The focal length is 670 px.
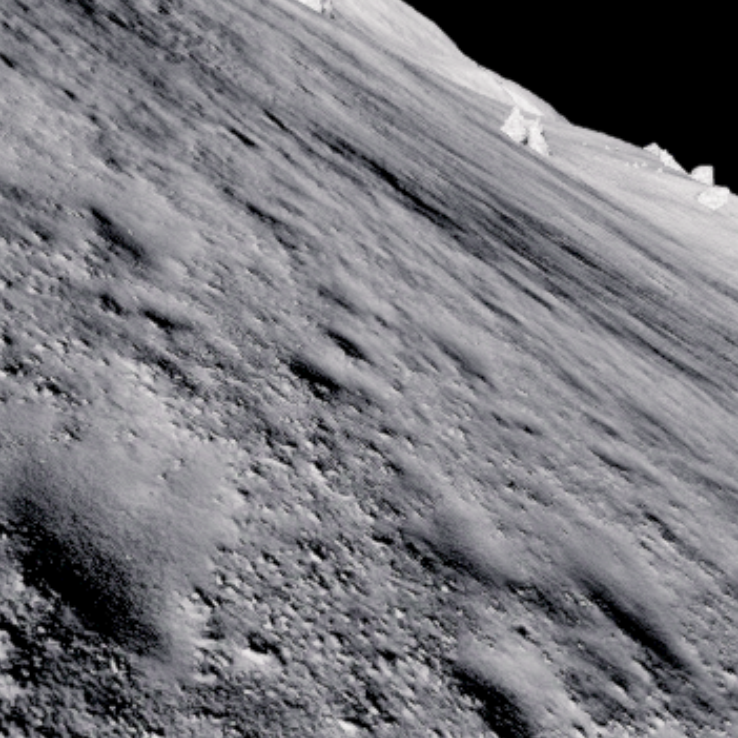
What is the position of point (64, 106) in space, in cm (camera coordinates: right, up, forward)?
(-392, 348, 935)

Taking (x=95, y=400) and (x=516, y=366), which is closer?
(x=95, y=400)

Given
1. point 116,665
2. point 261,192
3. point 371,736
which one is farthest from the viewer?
point 261,192

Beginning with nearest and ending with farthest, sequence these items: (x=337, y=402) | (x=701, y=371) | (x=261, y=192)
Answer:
(x=337, y=402) < (x=261, y=192) < (x=701, y=371)

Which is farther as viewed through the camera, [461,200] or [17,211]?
[461,200]

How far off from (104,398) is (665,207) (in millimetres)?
77938

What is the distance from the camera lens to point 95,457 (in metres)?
4.23

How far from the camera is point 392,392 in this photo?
6.82 metres

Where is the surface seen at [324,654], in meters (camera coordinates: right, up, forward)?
(-0.21, -1.52, 3.74)

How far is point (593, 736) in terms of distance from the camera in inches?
161

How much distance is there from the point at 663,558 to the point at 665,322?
15.7m

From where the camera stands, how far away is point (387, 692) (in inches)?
146

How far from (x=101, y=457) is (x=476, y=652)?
256 cm

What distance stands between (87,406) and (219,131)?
9.11 metres

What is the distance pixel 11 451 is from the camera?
399cm

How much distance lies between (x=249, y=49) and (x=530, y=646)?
83.2ft

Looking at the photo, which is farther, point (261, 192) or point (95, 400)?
point (261, 192)

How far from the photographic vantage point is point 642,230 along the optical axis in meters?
53.6

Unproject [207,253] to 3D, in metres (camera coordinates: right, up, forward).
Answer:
(-1.69, 1.27, 7.54)

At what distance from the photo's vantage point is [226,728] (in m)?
3.18

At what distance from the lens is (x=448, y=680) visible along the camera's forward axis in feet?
13.0

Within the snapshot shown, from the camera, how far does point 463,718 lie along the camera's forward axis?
12.4ft

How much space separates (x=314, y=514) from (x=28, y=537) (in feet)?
5.58
